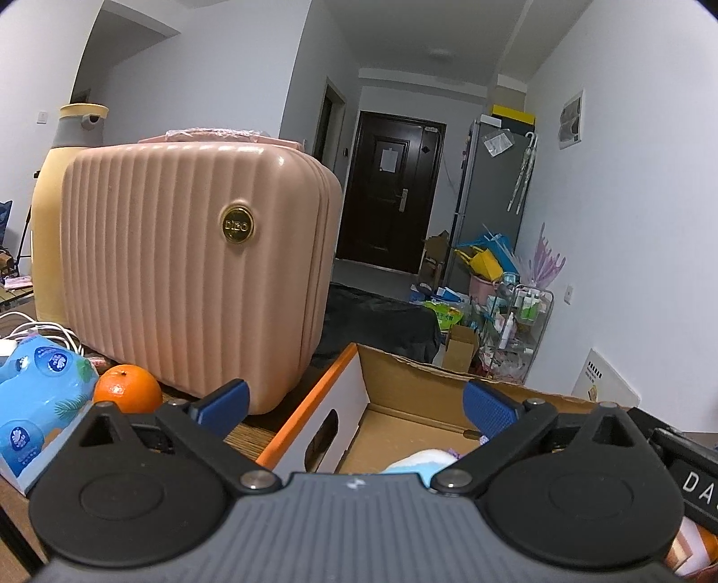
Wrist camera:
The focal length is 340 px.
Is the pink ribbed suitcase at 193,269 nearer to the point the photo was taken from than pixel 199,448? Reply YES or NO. NO
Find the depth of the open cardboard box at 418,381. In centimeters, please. Depth: 32.2 cm.
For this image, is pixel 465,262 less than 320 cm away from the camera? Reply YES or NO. YES
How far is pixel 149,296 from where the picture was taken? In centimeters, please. I'd say 25.7 cm.
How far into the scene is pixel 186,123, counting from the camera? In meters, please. It's 2.354 m away.
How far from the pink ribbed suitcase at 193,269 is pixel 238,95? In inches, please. Close to 106.0 in.
